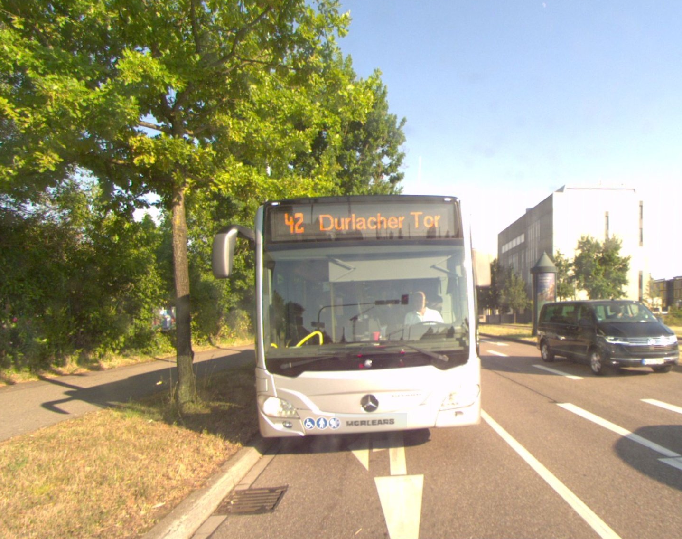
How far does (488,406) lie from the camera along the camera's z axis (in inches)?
286

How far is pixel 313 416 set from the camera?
14.5 feet

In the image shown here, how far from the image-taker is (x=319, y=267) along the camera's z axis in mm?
4853

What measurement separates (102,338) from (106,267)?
203 cm

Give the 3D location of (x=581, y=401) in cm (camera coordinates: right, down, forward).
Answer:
(461, 246, 730)

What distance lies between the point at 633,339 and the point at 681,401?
7.77 feet

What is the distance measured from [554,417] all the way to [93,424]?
704 cm

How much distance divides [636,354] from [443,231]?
7433 millimetres

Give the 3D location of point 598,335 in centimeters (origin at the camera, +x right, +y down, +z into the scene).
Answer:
(641, 156, 959)

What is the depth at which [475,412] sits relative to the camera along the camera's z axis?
4.34 meters

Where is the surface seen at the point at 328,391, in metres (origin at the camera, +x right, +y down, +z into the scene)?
(-0.08, 1.26, 4.44)

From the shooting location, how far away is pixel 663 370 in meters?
9.04

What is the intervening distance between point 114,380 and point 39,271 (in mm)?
3180

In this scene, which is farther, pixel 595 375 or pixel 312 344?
pixel 595 375

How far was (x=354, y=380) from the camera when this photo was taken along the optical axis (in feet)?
14.3

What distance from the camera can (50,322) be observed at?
39.1 ft

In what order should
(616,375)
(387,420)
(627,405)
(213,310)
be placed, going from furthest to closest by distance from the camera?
(213,310) → (616,375) → (627,405) → (387,420)

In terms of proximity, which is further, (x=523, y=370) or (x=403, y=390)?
(x=523, y=370)

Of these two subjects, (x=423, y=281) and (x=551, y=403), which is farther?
(x=551, y=403)

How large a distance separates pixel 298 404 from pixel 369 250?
181cm

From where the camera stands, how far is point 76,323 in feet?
42.9

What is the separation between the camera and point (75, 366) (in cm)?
1231

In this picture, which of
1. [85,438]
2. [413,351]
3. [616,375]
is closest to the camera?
[413,351]
